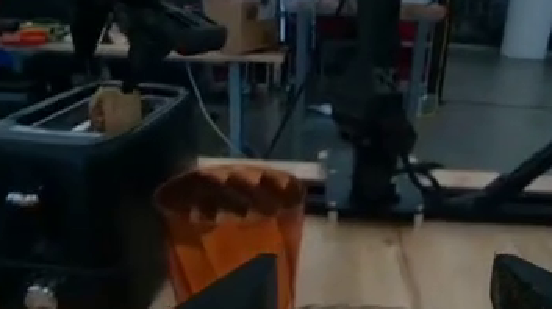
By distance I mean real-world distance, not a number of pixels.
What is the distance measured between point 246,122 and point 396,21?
302.1 cm

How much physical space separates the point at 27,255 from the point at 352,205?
0.353 m

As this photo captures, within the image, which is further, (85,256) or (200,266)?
(85,256)

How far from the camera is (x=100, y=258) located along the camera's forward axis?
42.2cm

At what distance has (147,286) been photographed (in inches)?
18.35

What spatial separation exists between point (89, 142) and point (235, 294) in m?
0.354

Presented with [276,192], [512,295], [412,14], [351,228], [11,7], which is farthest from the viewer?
[11,7]

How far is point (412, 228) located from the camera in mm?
606

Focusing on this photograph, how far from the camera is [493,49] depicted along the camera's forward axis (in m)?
5.707

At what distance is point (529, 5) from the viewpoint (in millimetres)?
5389

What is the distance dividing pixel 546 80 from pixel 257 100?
330.9 cm

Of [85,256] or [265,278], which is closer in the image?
[265,278]

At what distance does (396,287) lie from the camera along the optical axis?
1.608ft

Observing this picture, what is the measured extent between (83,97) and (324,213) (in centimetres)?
30.1

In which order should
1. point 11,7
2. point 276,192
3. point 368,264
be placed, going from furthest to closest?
point 11,7 > point 368,264 > point 276,192

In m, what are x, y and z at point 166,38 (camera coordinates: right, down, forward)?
(-0.082, -0.088, 0.411)

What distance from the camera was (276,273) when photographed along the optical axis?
3.96 inches

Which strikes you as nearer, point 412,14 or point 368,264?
point 368,264

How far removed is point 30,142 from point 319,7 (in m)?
2.135

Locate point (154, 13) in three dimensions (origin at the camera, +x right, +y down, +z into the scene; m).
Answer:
(-0.091, -0.107, 0.413)

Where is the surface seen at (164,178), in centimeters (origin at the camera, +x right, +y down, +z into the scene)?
(-10.3, 2.4, 50.0)

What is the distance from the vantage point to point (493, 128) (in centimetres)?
383.2

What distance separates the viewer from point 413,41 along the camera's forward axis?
2680 millimetres
